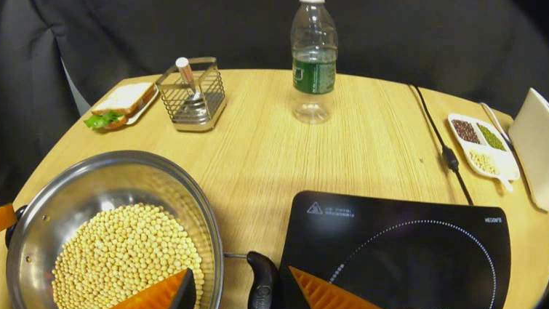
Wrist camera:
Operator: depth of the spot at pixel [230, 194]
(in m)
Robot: It's about 0.260m away.
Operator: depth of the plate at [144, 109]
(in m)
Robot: It's about 0.387m away.
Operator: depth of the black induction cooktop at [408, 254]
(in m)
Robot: It's about 0.155m away.
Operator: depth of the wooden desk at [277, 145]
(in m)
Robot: It's about 0.316m away.
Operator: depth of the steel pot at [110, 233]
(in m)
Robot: It's about 0.191m away.
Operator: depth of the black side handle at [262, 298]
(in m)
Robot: It's about 0.129m away.
